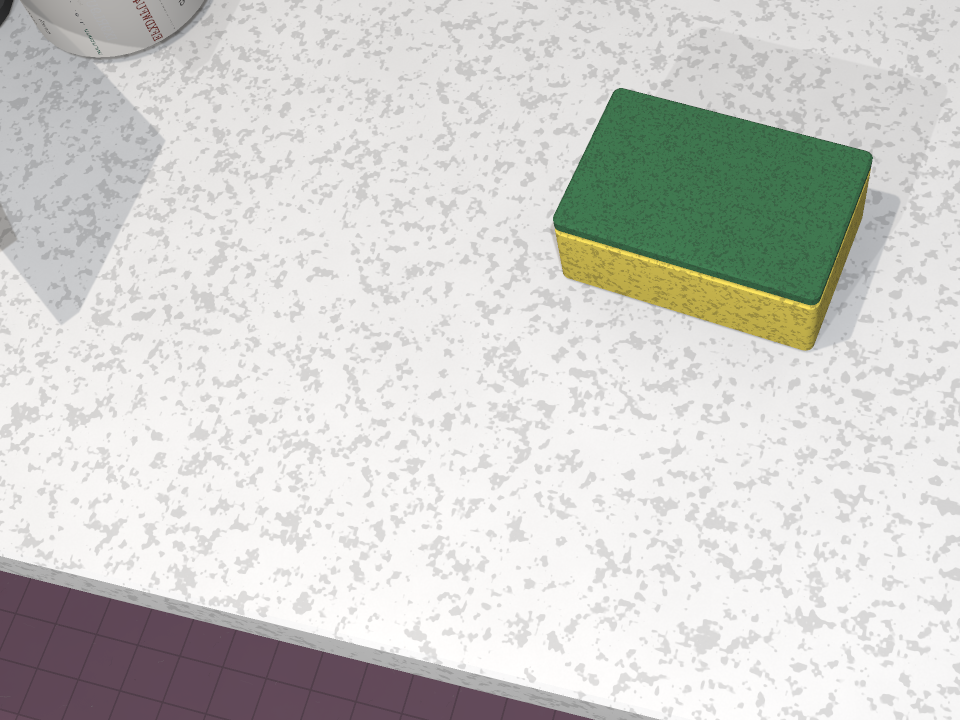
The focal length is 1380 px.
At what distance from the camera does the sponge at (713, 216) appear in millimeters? about 480 millimetres
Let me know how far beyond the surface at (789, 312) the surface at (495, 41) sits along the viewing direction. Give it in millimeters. about 108 millimetres
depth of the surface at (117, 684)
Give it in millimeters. about 1429 millimetres
